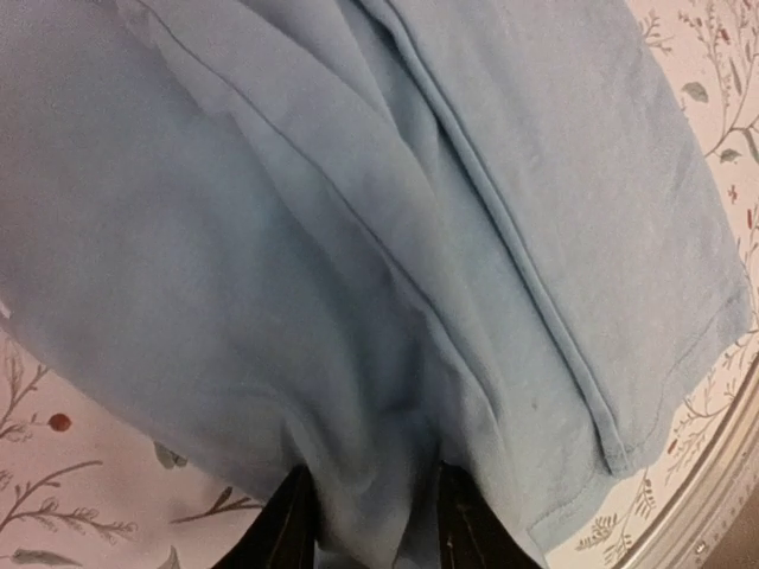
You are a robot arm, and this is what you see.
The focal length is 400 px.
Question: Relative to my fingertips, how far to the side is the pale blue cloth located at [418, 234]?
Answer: Right by 0.3in.

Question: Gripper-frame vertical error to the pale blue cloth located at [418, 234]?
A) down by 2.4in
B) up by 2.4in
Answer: B) up by 2.4in

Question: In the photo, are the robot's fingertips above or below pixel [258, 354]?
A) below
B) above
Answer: A) below

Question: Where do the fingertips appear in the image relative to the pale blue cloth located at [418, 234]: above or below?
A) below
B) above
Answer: A) below

